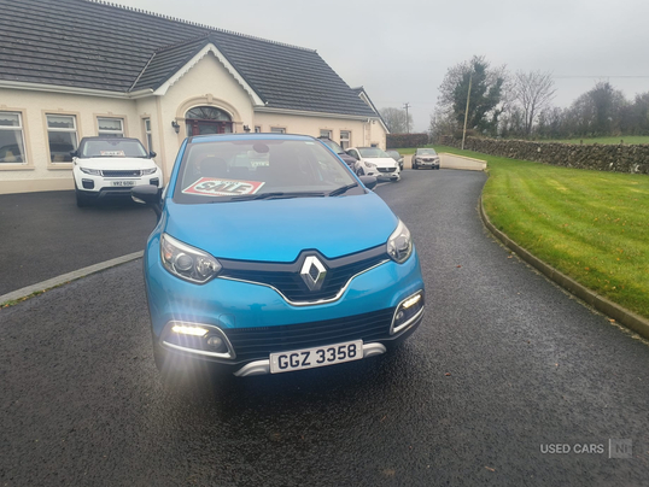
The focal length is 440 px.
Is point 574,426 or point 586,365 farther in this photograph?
point 586,365

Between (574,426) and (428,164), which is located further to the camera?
(428,164)

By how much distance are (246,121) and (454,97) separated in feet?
139

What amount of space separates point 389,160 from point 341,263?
18.9 metres

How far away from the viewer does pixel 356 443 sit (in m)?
2.67

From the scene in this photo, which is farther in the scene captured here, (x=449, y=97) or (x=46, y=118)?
(x=449, y=97)

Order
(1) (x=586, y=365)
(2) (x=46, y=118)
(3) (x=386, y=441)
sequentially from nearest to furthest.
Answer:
(3) (x=386, y=441) → (1) (x=586, y=365) → (2) (x=46, y=118)

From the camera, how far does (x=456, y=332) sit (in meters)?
4.23

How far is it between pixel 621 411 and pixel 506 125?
5590 centimetres

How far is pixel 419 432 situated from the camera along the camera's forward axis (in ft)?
9.04

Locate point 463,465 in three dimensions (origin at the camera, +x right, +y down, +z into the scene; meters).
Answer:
(0.78, 1.25, 2.46)

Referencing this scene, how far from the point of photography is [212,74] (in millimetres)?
18775

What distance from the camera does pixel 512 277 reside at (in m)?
6.02

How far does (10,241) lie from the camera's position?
8258mm

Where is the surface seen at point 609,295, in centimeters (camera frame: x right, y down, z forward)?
(320, 59, 486)

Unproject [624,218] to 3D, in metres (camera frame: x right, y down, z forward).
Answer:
(6.23, -0.51, 9.00)

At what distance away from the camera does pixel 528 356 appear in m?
3.75

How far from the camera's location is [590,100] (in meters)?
47.4

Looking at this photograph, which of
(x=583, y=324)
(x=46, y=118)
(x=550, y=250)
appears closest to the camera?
(x=583, y=324)

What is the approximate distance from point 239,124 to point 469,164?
824 inches

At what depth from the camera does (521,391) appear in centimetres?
320

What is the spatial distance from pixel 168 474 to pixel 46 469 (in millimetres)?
687

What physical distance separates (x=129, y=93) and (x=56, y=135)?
10.4ft
